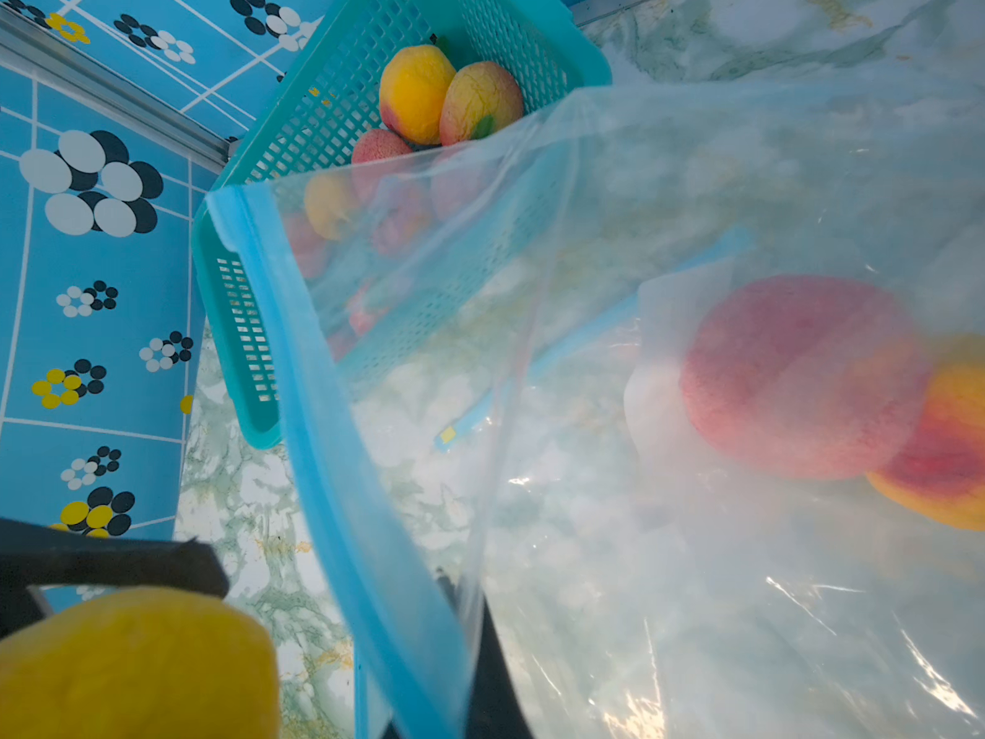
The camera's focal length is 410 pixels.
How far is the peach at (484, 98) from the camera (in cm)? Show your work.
Real size ≈ 6.2 cm
Edges: (442, 108), (521, 91)
Size in pixels = √((521 - 442)² + (108 - 91)²) = 81 px
Depth = focal length × real size / size in pixels = 410 × 6.2 / 81 = 31.4 cm
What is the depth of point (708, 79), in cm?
29.2
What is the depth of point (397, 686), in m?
0.064
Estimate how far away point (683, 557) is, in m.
0.253
